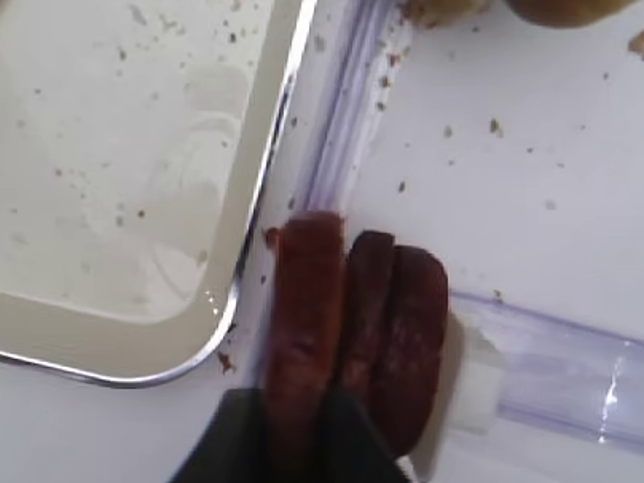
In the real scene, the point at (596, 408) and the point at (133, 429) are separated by 5.6 inches, point to point.
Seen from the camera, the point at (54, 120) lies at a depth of 8.6 inches.
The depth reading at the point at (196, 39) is 8.5 inches.
